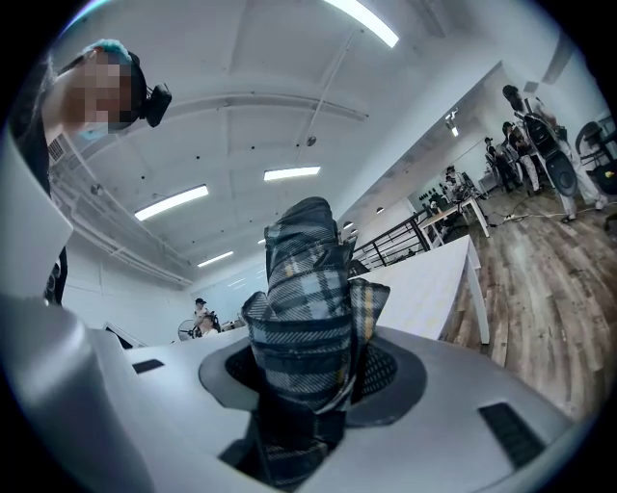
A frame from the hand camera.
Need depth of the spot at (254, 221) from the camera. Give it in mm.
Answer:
5541 mm
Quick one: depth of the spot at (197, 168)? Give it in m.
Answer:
2.351 m
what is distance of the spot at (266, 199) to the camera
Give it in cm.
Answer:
464.7 cm
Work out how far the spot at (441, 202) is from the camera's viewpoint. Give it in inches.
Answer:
104.4 in
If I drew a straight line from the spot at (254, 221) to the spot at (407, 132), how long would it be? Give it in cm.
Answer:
559.5 cm
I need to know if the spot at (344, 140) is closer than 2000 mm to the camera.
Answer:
no
